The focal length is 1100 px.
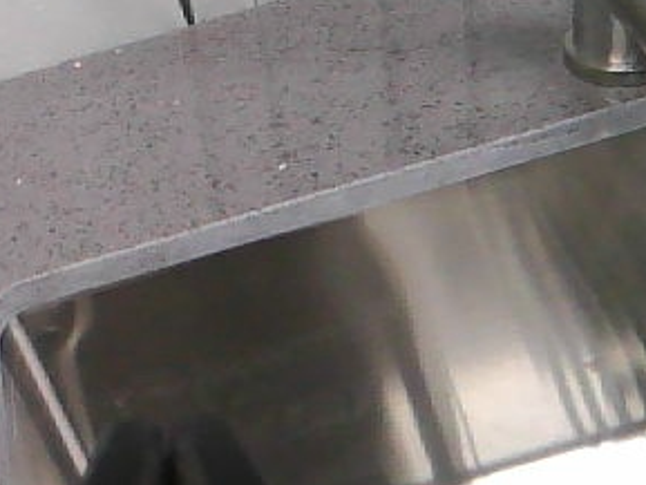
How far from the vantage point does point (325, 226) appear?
476 millimetres

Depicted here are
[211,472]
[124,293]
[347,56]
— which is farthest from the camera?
[347,56]

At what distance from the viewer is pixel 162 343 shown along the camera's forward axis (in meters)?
0.479

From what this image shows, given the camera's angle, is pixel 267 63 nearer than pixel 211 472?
No

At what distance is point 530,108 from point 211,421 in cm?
20.1

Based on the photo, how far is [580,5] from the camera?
19.45 inches

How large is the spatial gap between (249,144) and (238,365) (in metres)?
0.102

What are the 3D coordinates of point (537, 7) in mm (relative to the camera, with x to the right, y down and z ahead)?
(104, -115, 558)

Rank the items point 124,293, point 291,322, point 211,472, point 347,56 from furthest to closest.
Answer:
point 347,56
point 291,322
point 124,293
point 211,472

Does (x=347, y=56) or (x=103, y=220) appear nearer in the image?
(x=103, y=220)

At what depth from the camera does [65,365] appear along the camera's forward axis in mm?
456

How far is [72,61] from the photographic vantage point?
594 mm

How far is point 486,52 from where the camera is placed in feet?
1.758

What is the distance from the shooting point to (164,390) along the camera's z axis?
494mm

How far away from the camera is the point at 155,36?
599 mm

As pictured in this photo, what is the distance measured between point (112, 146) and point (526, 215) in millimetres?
194

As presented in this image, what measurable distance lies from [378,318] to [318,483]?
0.106 m

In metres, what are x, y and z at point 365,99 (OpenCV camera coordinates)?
(0.020, -0.067, 0.522)

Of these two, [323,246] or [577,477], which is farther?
[577,477]

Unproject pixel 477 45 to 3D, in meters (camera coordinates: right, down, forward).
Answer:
(0.073, -0.094, 0.542)

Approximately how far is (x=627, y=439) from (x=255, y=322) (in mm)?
222

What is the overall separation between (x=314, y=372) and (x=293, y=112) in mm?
122

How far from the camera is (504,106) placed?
501mm
